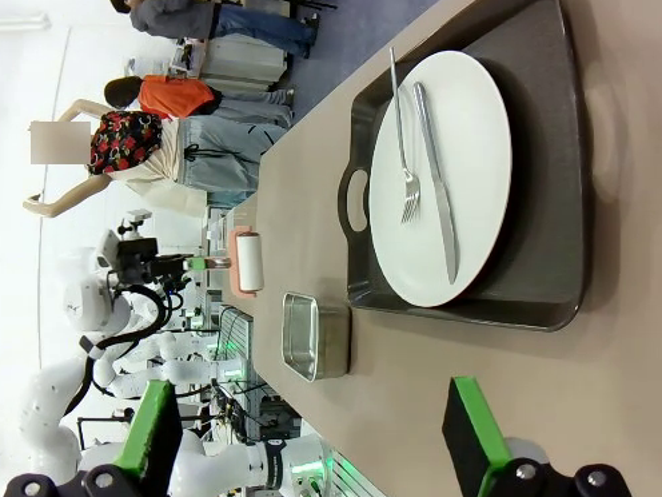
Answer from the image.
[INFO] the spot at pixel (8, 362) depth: 4216 millimeters
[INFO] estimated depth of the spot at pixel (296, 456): 1113 millimeters
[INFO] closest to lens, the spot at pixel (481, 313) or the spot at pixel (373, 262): the spot at pixel (481, 313)
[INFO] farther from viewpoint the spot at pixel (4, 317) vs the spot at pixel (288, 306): the spot at pixel (4, 317)
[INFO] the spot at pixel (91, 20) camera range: 4628 millimeters
